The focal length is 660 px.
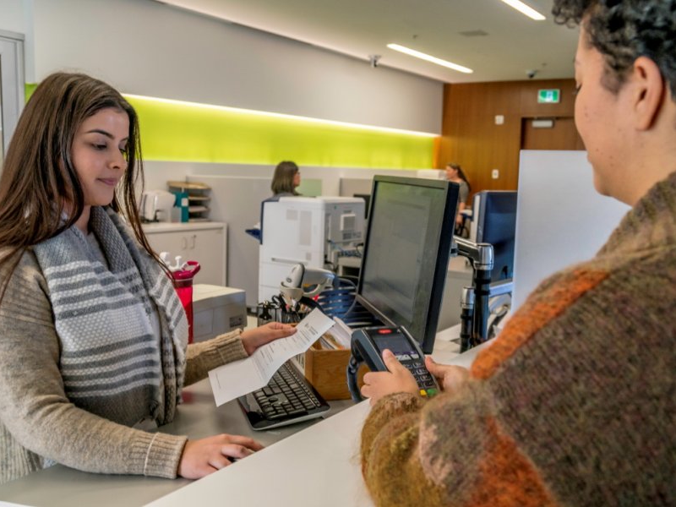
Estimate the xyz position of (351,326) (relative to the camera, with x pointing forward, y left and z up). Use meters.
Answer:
(1.77, -0.04, -0.20)

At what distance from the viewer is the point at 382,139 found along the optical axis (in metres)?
9.26

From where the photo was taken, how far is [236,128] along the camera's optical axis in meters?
6.79

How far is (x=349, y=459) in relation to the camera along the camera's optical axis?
108cm

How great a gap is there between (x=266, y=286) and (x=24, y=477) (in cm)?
291

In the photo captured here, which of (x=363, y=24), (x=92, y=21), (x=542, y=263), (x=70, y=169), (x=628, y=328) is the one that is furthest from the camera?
(x=363, y=24)

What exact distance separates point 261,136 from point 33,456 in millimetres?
6098

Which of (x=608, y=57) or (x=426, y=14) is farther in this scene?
(x=426, y=14)

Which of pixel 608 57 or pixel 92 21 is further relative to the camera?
pixel 92 21

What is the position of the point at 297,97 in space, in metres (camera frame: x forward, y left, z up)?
(7.11, 0.43, 1.68)

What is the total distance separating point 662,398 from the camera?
502mm

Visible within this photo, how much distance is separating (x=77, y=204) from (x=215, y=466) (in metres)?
0.61

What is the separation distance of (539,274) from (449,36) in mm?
5217

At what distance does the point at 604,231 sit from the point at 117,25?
4593 mm

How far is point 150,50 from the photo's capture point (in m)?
5.49

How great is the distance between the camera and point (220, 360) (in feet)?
5.48

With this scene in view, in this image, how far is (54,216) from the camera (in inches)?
52.0

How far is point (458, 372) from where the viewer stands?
1116 mm

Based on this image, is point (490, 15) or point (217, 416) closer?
point (217, 416)

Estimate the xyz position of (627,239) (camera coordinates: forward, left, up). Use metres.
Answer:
(0.58, -0.26, 0.01)

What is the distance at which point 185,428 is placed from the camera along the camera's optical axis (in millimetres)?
1390

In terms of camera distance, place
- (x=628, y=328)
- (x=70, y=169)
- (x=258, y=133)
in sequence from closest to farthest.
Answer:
(x=628, y=328) → (x=70, y=169) → (x=258, y=133)

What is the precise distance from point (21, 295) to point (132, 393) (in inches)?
11.9
